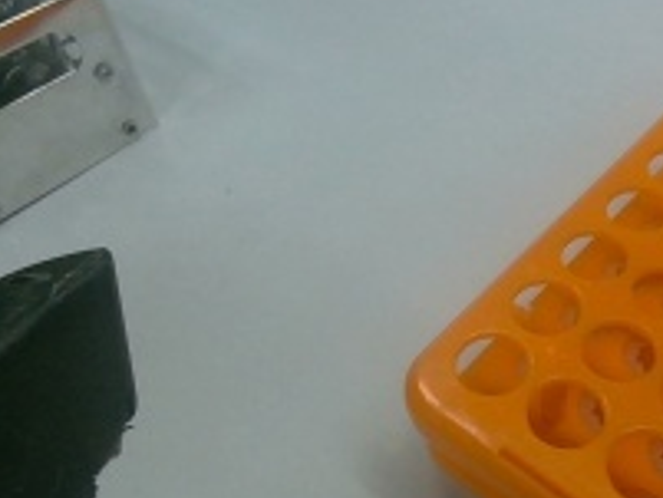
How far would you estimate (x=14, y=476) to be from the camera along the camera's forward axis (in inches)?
2.75

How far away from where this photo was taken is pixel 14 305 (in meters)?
0.076

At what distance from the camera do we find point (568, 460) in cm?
15.3

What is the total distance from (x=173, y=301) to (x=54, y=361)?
8.23 inches

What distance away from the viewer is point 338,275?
274 millimetres

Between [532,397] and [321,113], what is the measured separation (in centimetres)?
21.3

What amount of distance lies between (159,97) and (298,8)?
0.099 meters

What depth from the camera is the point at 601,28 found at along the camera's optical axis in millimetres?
351

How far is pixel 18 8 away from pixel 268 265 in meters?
0.147

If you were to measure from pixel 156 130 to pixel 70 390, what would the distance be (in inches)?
11.86

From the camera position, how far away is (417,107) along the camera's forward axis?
336mm

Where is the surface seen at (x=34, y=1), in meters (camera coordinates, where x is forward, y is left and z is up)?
(0.314, 0.119, 0.100)

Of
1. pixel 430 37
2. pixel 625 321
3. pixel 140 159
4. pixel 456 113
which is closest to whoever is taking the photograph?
pixel 625 321

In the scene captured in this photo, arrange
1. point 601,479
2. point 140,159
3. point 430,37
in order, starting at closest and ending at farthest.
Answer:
point 601,479
point 140,159
point 430,37

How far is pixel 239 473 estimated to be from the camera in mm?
226

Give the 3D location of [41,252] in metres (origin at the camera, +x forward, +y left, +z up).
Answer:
(0.320, 0.120, -0.002)

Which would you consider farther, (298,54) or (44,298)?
(298,54)

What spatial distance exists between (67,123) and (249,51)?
0.356 feet

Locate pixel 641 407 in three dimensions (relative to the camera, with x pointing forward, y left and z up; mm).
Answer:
(157, -72, -37)

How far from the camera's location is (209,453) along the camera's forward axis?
0.233m

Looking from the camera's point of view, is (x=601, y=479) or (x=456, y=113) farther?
(x=456, y=113)

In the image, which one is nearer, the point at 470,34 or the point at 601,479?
the point at 601,479

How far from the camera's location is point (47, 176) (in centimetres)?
34.2
